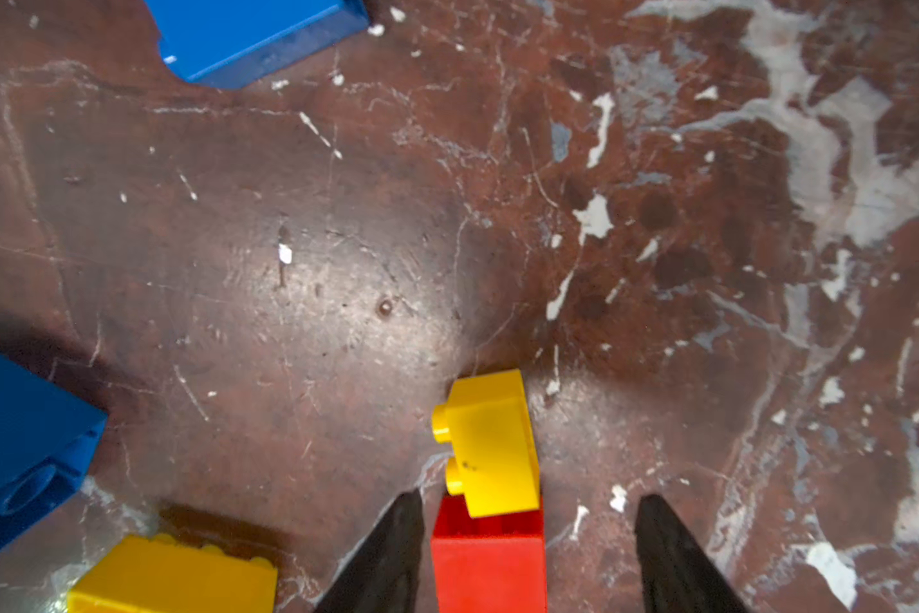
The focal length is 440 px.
Query: Would a block dropped immediately to the image-right of the blue lego located at (9, 432) crowd the space between the blue lego located at (9, 432) and the small yellow lego located at (481, 421)?
[a] yes [b] no
Result: a
Query: Suppose the blue lego located at (9, 432) is pushed on its right side, camera view. Does it slide toward the small yellow lego located at (481, 421)?
[a] no [b] yes
Result: a
